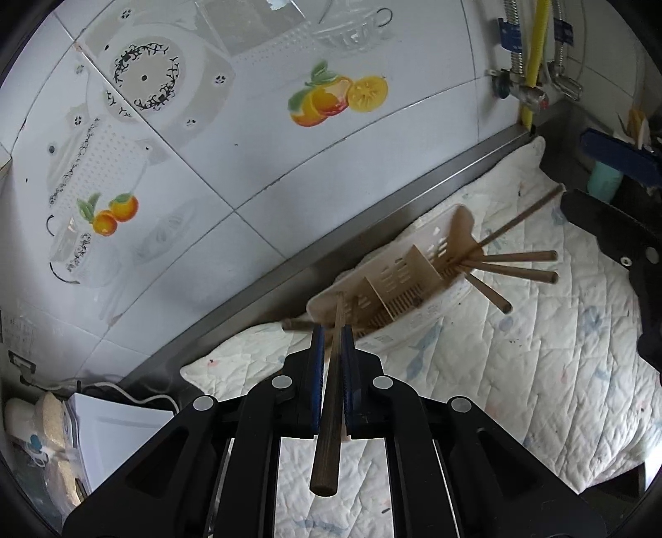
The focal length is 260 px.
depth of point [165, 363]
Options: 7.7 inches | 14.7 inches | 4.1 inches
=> 14.7 inches
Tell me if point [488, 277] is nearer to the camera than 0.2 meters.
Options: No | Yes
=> No
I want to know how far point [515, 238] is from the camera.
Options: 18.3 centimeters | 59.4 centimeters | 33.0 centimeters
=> 33.0 centimeters
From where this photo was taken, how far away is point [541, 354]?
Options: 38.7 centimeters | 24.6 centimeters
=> 24.6 centimeters
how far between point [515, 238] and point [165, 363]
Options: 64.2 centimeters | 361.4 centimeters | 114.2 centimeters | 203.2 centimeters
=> 64.2 centimeters
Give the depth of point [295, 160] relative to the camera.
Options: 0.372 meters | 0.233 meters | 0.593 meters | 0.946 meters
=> 0.233 meters
